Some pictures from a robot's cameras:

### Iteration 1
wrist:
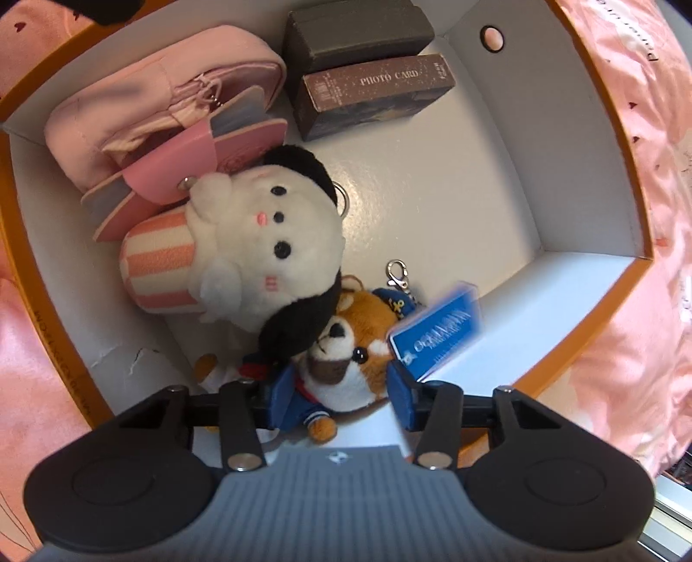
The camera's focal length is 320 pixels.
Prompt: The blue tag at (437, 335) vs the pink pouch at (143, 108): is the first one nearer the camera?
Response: no

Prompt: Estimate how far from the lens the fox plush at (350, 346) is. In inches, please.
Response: 6.2

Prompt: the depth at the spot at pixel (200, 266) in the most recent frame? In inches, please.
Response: 5.2

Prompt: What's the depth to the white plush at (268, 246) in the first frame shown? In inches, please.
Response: 5.3


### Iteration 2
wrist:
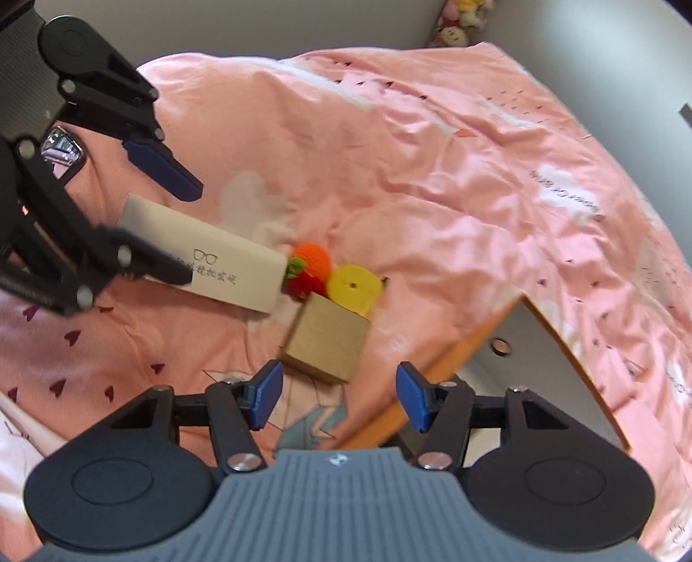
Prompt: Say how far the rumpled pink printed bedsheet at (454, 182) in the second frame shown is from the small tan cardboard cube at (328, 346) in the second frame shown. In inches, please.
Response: 11.4

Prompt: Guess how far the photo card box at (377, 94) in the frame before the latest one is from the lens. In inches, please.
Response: 5.8

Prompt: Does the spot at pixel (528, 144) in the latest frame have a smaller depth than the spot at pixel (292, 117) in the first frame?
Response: no

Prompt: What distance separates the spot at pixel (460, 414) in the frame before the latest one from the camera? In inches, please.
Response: 3.1

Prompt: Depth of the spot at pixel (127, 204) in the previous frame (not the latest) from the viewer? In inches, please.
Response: 4.5

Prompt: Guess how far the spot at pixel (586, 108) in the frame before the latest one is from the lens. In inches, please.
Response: 5.4

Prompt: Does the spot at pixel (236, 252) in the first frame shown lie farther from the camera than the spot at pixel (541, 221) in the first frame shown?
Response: no

